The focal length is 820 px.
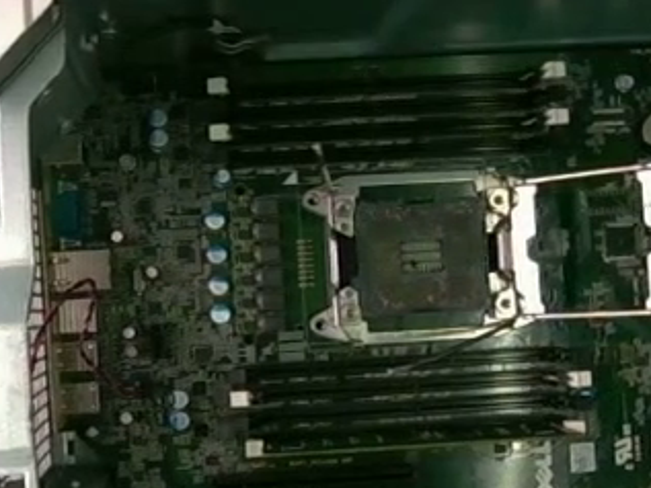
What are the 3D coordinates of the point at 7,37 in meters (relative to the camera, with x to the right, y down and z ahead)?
(-0.084, -0.055, 0.208)

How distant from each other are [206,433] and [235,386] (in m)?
0.029

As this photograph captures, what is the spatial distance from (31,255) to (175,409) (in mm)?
152

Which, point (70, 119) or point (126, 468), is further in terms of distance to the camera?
point (126, 468)

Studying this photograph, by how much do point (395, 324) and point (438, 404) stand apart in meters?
0.040

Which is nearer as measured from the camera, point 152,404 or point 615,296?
point 152,404

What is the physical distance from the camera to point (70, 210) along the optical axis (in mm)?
345

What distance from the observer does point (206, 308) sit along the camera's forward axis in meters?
0.357

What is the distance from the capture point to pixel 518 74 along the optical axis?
0.387 m

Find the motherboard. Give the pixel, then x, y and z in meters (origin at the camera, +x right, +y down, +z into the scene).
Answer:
(157, 193), at (-0.075, -0.022, 0.357)

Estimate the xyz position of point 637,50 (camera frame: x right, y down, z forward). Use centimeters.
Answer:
(14.0, -8.8, 40.1)

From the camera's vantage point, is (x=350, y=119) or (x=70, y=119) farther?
(x=350, y=119)

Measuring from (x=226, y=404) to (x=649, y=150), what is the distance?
224mm

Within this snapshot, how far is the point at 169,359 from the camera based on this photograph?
35.3cm

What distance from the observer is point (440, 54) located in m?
0.385

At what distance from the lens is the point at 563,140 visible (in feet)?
1.281

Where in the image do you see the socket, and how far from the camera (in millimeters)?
(417,253), 375 millimeters

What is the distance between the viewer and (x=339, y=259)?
0.368m

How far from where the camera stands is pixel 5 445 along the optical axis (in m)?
0.198
